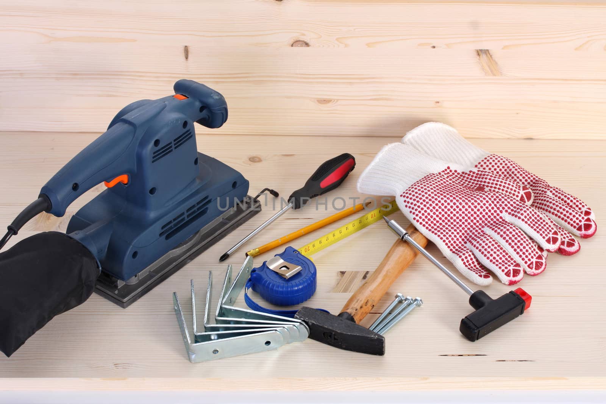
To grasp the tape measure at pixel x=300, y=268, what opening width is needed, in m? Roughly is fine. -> 0.07 m.
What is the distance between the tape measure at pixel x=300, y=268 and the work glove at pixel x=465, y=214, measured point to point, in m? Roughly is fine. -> 0.19 m.
